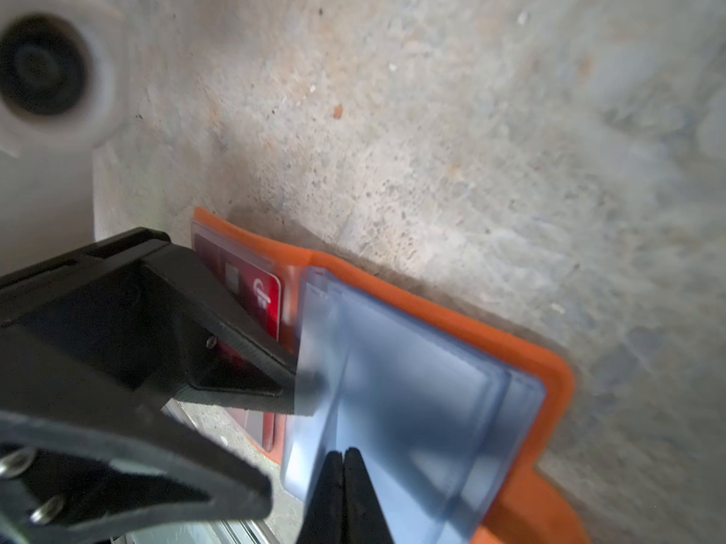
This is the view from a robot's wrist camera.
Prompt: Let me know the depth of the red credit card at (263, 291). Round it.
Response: Around 11 cm.

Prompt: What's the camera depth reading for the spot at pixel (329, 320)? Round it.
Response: The spot at pixel (329, 320) sits about 9 cm away.

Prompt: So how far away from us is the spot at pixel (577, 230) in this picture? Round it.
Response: It's roughly 7 cm from the lens.

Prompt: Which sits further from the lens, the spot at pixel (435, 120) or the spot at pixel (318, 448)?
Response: Farther: the spot at pixel (318, 448)

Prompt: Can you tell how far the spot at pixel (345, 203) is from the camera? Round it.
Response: It's roughly 10 cm from the lens.

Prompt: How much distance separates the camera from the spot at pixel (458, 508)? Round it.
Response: I'd say 8 cm.

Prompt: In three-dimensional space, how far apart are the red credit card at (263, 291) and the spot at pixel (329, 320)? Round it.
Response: Somewhere around 3 cm.

